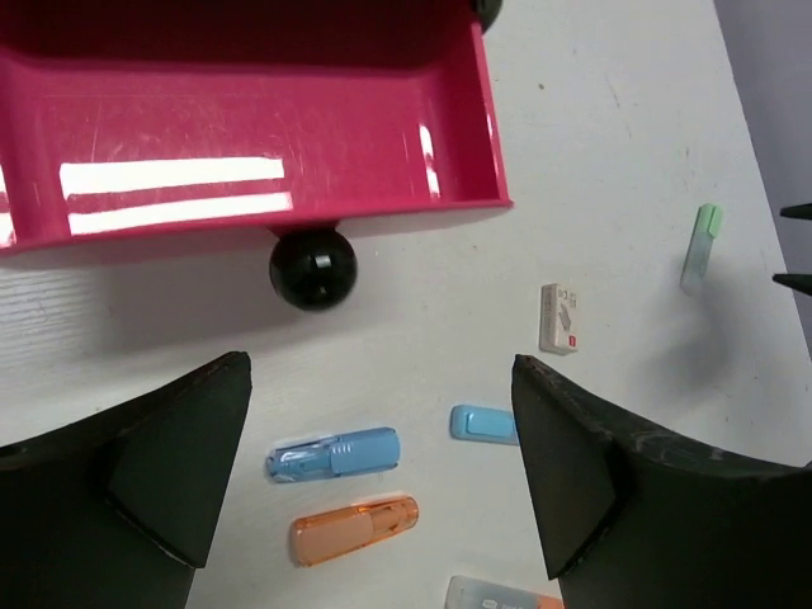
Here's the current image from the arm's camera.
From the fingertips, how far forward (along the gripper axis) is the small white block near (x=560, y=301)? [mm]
I'd say 187 mm.
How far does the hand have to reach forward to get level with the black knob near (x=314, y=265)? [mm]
Still 32 mm.
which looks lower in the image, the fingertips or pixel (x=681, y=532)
In the image, pixel (x=681, y=532) appears lower than the fingertips.
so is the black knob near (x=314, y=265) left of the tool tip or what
yes
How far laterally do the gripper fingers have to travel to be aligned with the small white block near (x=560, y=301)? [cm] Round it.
14 cm right.
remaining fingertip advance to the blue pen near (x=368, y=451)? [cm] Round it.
That'd be 5 cm.
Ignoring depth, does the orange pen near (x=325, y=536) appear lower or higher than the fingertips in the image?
In the image, the orange pen near (x=325, y=536) appears lower than the fingertips.
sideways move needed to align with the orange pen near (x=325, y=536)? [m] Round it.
It's 0.04 m left.
